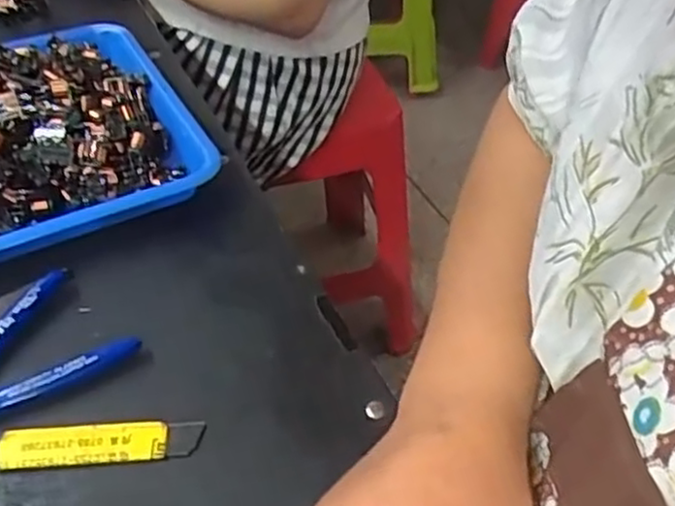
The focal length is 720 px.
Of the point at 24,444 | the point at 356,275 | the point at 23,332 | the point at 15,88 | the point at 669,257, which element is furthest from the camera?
the point at 356,275

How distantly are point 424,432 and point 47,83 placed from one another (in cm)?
36.7

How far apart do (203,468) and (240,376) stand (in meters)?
0.054

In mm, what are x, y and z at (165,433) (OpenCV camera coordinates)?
(-85, 89, 355)

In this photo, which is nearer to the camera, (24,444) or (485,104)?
(24,444)

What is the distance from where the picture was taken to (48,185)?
455mm

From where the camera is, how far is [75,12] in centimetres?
69.4

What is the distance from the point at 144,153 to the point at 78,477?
219 mm

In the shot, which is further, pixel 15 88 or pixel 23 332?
pixel 15 88

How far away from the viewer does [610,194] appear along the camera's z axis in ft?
0.784

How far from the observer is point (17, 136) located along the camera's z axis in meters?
0.457

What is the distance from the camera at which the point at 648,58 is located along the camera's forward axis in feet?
0.730

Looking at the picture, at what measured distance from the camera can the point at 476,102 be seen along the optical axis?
170.3 centimetres

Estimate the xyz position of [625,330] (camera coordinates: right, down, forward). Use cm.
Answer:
(9.0, 2.4, 22.6)

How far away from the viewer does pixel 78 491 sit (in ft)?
1.107

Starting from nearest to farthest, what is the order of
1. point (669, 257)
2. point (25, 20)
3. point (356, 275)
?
point (669, 257)
point (25, 20)
point (356, 275)

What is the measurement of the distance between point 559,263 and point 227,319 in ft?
0.694

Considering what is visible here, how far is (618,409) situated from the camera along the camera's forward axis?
22.3 cm

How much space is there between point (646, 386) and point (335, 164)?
30.45 inches

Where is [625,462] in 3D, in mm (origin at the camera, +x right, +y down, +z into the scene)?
(85, 62, 212)

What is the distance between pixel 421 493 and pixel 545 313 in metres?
0.080

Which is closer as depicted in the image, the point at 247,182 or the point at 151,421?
the point at 151,421

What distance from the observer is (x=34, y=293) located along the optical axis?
405 mm
